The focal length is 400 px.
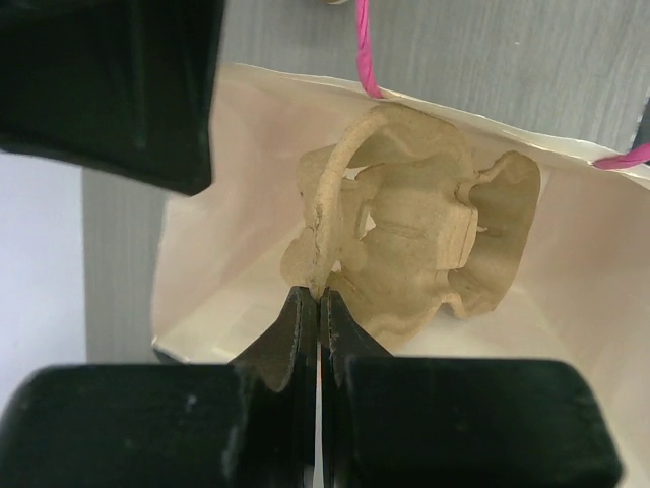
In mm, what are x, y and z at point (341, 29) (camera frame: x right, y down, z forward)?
(16, -225, 412)

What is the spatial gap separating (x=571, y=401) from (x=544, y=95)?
1.273 feet

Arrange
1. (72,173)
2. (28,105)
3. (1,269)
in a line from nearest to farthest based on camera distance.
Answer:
(28,105), (1,269), (72,173)

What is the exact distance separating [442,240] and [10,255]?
2.093 ft

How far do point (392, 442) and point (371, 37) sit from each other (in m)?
0.44

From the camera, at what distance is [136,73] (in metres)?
0.10

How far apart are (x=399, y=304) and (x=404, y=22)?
0.31m

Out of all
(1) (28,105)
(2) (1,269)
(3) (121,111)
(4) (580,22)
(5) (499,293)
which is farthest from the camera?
(2) (1,269)

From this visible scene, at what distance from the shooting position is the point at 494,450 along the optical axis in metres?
0.03

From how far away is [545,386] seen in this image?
33 mm

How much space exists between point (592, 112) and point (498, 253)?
17.1cm

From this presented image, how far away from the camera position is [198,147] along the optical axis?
0.14 meters

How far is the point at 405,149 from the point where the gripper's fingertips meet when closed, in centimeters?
6.9

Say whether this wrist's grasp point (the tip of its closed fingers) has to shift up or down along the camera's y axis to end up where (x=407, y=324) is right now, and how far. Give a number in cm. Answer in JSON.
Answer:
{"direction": "down", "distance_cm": 2.0}

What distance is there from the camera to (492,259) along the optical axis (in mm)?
276

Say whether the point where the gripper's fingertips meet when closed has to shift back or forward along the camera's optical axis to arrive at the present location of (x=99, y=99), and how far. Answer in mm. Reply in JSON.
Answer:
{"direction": "back", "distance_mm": 52}

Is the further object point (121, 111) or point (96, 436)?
point (121, 111)

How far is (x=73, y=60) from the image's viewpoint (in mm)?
87

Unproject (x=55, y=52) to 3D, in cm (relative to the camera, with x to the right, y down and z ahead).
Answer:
(-5.7, -4.1, 8.3)

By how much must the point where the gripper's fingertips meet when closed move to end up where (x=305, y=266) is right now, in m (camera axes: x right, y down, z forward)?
(-0.005, -0.010, 0.004)

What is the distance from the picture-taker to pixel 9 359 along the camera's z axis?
610 millimetres

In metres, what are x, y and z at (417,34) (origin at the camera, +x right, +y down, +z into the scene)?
(0.089, -0.204, 0.382)

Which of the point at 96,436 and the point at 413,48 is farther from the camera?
the point at 413,48

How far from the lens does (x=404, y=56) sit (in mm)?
391

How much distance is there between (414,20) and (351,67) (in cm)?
7.4

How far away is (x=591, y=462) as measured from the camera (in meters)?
0.03
